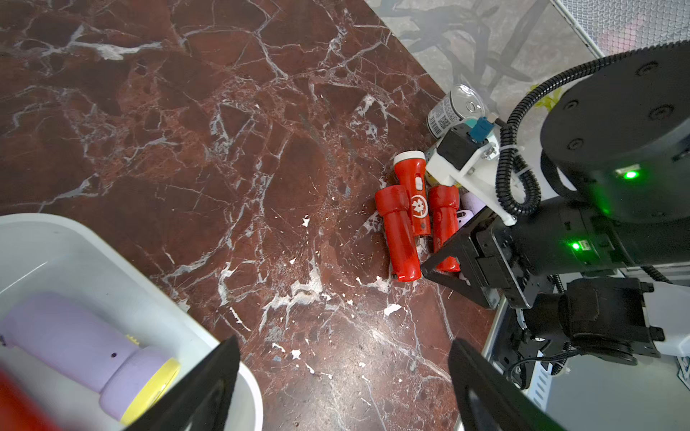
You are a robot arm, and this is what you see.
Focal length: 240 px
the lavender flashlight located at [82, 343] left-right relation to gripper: left
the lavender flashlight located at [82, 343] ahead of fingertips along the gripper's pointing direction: 0.06 m
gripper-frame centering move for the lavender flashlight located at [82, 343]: left: 0.20 m, down: 0.08 m
